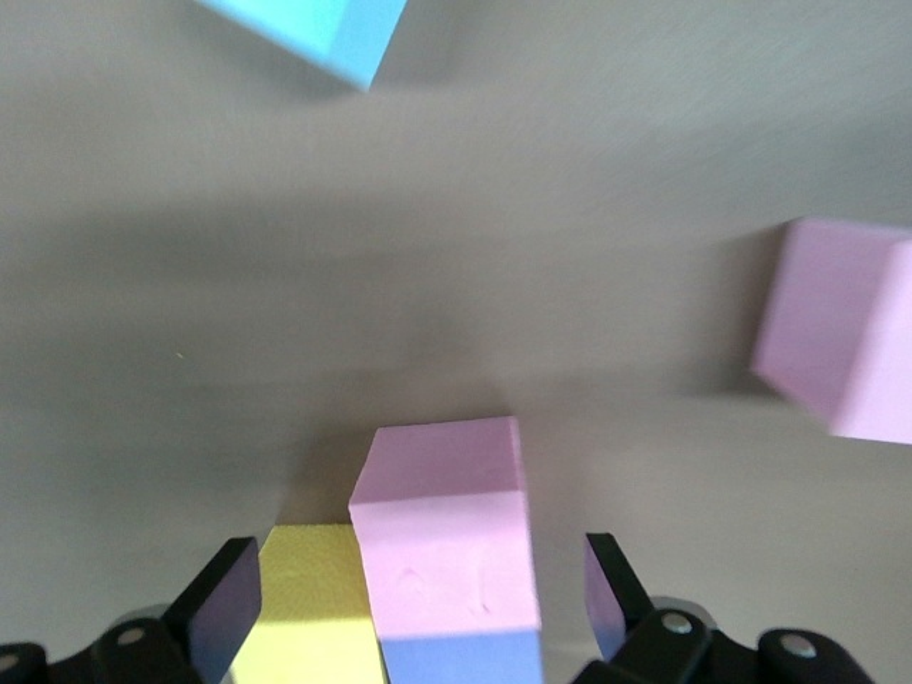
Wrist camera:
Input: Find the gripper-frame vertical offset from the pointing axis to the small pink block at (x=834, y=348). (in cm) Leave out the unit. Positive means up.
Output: 5.6
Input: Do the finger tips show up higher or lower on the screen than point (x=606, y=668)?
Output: higher
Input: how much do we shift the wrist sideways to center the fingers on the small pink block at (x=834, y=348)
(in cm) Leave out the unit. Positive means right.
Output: 13.3
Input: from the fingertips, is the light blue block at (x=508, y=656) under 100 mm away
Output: yep
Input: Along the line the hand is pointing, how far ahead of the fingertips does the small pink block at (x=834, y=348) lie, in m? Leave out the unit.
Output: 0.020
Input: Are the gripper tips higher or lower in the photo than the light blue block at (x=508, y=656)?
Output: higher
